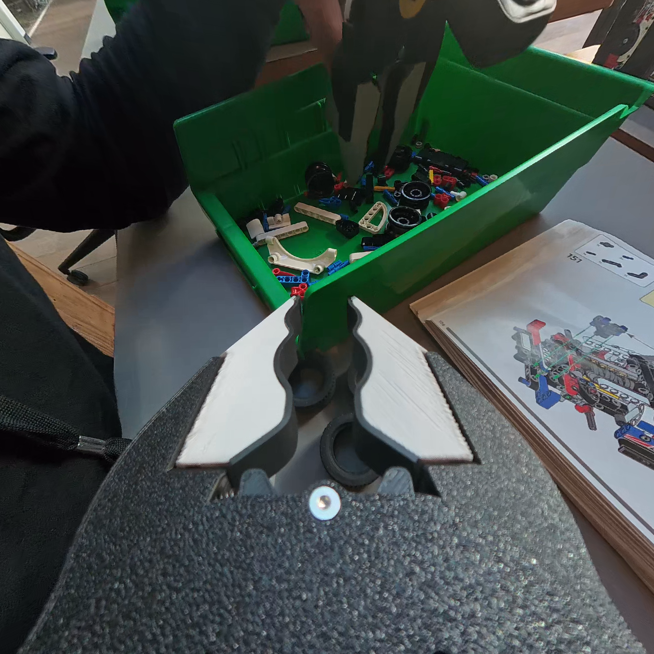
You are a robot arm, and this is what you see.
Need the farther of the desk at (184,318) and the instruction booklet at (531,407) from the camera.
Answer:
The desk
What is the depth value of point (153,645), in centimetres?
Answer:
Around 3.6 centimetres
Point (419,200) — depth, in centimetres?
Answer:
Around 27.4 centimetres
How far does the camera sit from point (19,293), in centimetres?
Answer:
Around 19.0 centimetres
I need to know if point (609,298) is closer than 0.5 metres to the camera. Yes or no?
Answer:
Yes
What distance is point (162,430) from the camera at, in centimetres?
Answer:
Around 6.9 centimetres
